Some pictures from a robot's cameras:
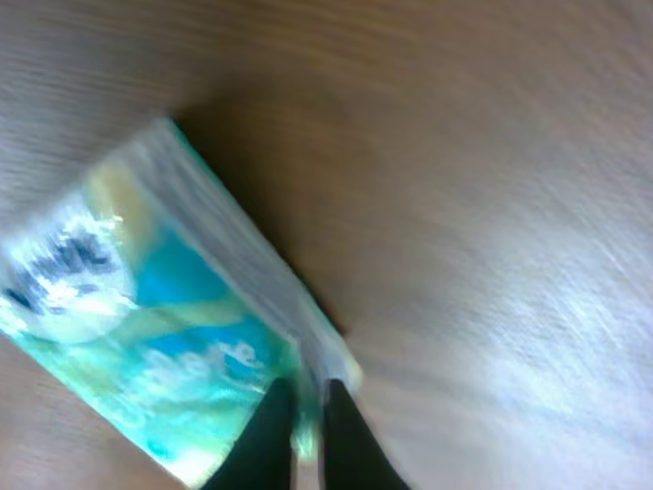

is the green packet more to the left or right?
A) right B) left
B
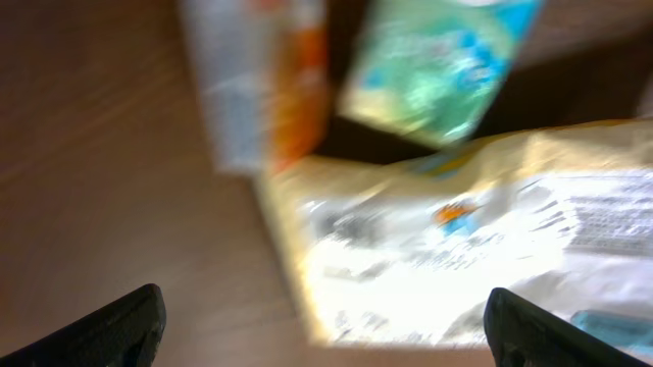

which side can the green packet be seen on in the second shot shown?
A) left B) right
B
